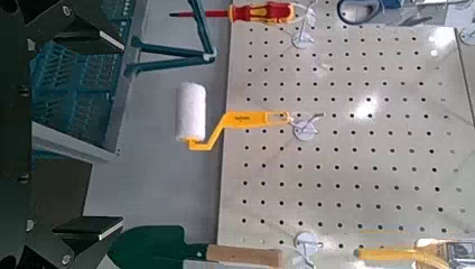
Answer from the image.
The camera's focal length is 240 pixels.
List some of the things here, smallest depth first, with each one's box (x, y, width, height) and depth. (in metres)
- teal plastic crate: [30, 0, 104, 147], 0.322 m
- yellow paint roller: [176, 83, 114, 68], 0.325 m
- dark green metal frame: [124, 0, 92, 76], 0.327 m
- yellow handled tool: [187, 111, 103, 39], 0.342 m
- metal pegboard hook: [295, 232, 28, 37], 0.357 m
- red yellow screwdriver: [169, 1, 126, 24], 0.367 m
- white pegboard: [218, 0, 257, 268], 0.377 m
- metal pegboard hook: [290, 112, 35, 29], 0.402 m
- metal pegboard hook: [291, 0, 26, 49], 0.441 m

